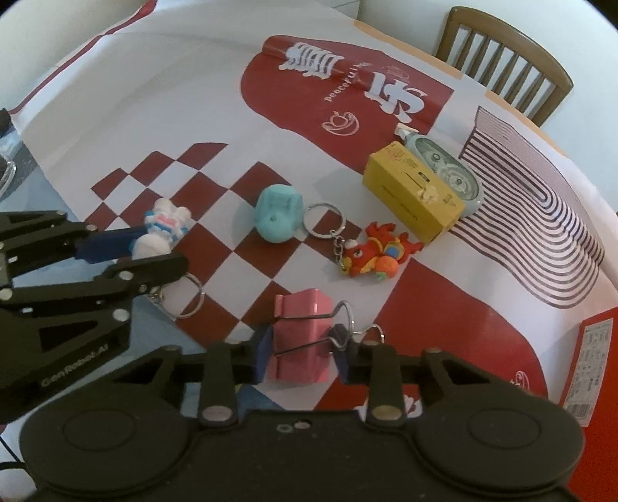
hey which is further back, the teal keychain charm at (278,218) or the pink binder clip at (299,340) the teal keychain charm
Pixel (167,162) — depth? 211 millimeters
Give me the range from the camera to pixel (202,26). 306 millimeters
